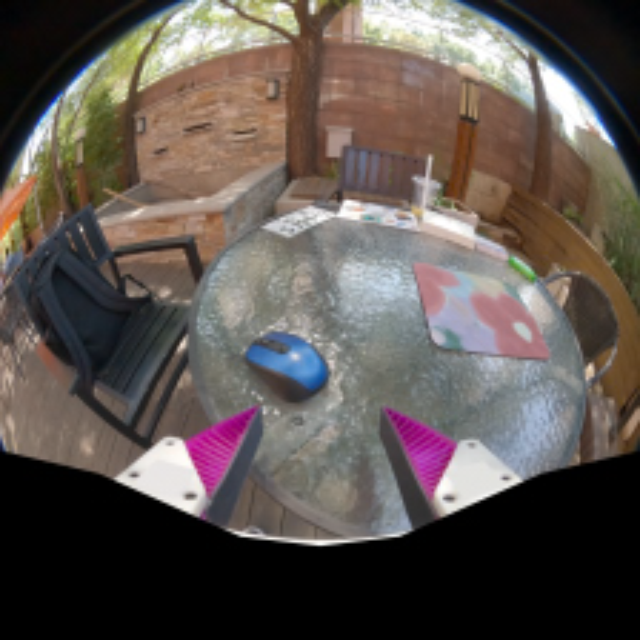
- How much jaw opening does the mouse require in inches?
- About 2.1 inches across.
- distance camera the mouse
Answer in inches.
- Close to 9.3 inches.
